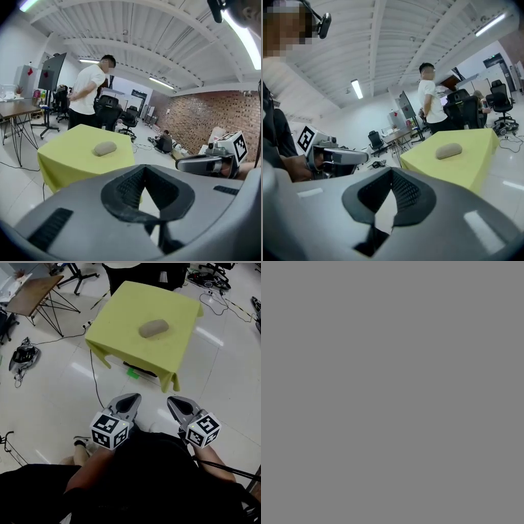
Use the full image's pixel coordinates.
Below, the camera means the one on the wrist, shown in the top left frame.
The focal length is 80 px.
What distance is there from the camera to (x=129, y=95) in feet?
15.82

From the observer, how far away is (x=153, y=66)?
238.3 cm

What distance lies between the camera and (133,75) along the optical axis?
137.53 inches

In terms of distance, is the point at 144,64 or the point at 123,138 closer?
the point at 123,138

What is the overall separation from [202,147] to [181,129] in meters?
1.40

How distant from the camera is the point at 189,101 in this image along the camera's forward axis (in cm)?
242.9

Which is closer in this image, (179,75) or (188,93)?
(179,75)

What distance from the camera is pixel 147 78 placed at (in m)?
3.33

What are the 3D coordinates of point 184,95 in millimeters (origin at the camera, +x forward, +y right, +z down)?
(2769, 2430, -1639)

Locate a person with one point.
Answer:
[88, 91]

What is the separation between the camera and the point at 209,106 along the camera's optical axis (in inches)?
59.02

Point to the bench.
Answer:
(67, 163)

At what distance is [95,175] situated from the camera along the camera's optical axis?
354 millimetres

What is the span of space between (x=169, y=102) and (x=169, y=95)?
456mm

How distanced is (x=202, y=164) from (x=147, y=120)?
21.048 ft

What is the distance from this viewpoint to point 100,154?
465mm

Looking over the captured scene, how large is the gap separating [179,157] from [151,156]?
0.81 m

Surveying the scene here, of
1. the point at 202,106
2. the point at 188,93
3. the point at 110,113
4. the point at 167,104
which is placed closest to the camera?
the point at 110,113

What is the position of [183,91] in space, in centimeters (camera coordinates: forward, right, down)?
(291.4, 248.4, -187.9)

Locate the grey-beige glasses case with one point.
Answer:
(105, 148)
